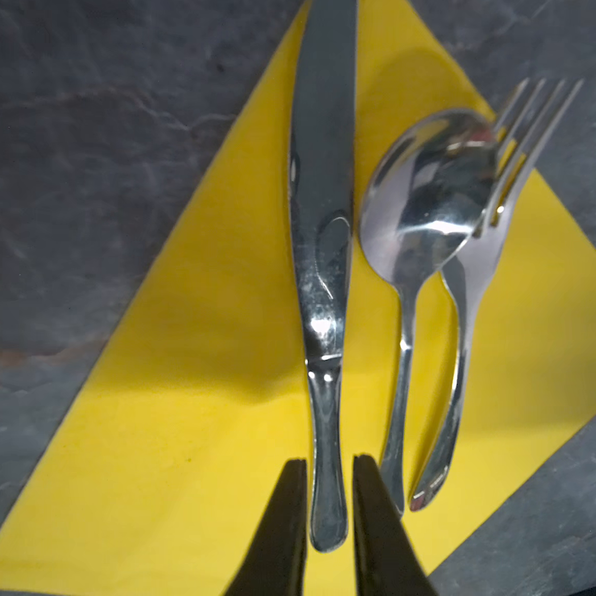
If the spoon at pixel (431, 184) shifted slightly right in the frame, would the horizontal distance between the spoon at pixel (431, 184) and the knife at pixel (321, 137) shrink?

no

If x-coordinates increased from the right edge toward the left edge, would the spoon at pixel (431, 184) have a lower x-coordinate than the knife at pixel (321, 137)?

yes

